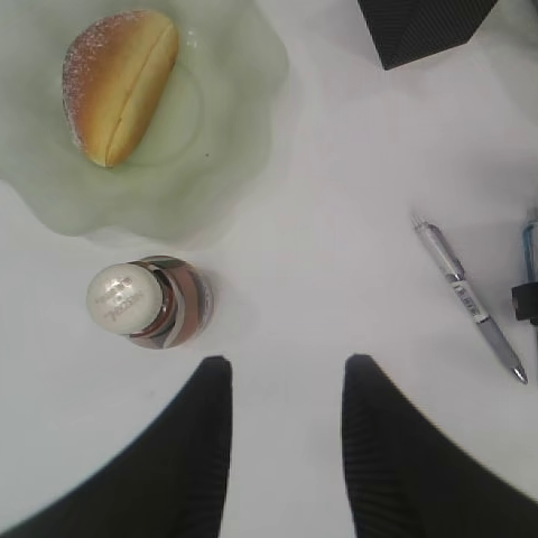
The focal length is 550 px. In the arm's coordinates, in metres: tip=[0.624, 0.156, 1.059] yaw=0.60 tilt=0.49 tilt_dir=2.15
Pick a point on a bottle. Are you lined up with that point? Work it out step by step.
Bottle: pixel (155, 299)
Going straight down, the gripper lands at: (274, 339)
Error right in the picture ≈ -0.056 m
Error up in the picture ≈ 0.024 m
Picture right, in the arm's axes = (cos(yaw), sin(yaw)) = (cos(0.60), sin(0.60)) = (0.825, 0.565)
Picture up, in the arm's axes = (-sin(yaw), cos(yaw)) = (-0.565, 0.825)
Move = error right * picture right + error up * picture up = -0.056 * (0.825, 0.565) + 0.024 * (-0.565, 0.825) = (-0.060, -0.012) m
New position = tip + move = (0.624, 0.156) + (-0.060, -0.012) = (0.564, 0.144) m
Distance to move = sqrt((-0.060)^2 + (-0.012)^2) = 0.061 m
Lined up (within 0.02 m)? 0.061 >= 0.02, so no
